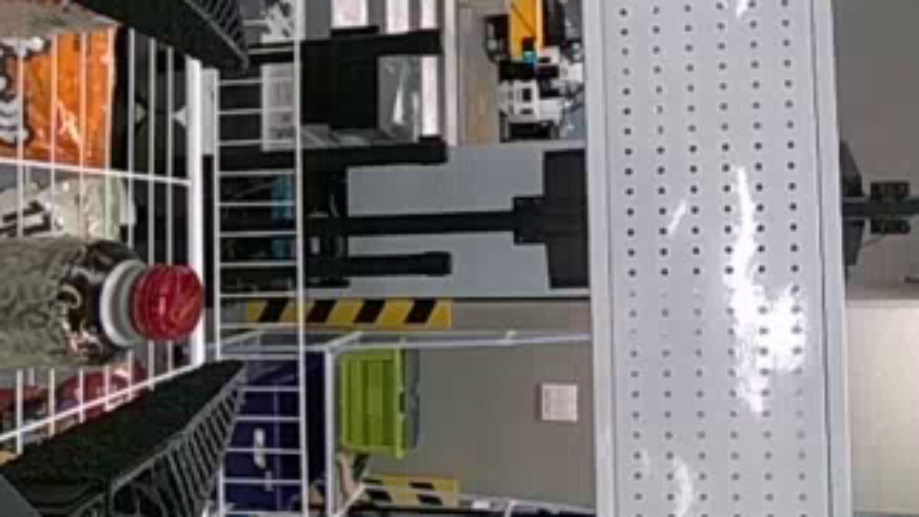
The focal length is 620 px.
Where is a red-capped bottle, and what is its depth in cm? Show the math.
Position in the image: (72, 301)
Opposite edges: (87, 241), (87, 364)
Apparent span = 364 − 241 = 123 px
Actual span ≈ 5.9 cm
Depth = focal length × actual span / apparent span = 620 × 5.9 / 123 = 29.7 cm
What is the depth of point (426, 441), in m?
2.175
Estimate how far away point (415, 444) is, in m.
2.004
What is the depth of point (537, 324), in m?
2.156
